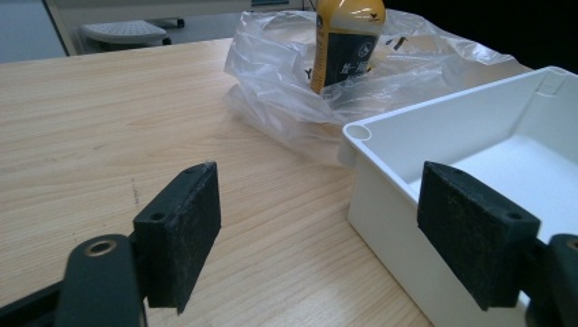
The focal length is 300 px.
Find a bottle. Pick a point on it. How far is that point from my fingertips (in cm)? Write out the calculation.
Where the fingertips would meet: at (314, 183), depth ≈ 11.4 cm
Bottle: at (349, 18), depth ≈ 22.9 cm
Forward = object depth - fingertip depth = 22.9 - 11.4 = 11.5 cm
Right of the fingertips ≈ 3.7 cm
Down from the fingertips ≈ -12.1 cm
Straight-line distance = √(forward² + right² + down²) = √(11.5² + 3.7² + (-12.1)²) = 17.1 cm
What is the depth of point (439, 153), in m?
0.280
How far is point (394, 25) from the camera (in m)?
0.372
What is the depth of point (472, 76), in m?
0.352
